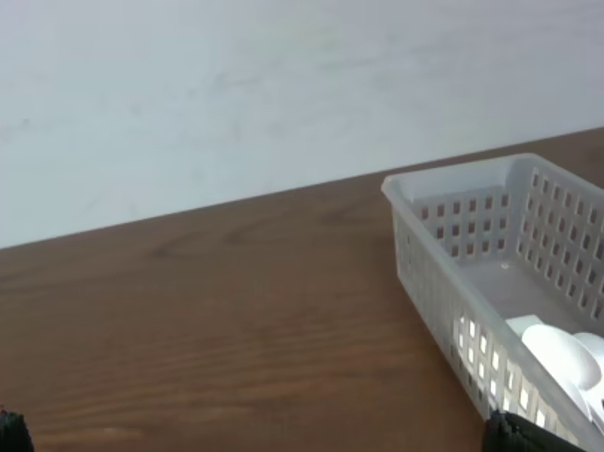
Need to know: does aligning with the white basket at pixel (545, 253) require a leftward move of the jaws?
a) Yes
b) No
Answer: b) No
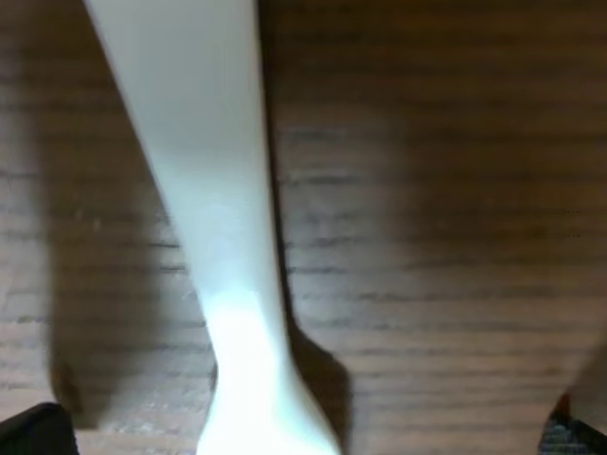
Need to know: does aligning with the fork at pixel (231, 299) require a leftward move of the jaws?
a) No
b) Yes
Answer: b) Yes
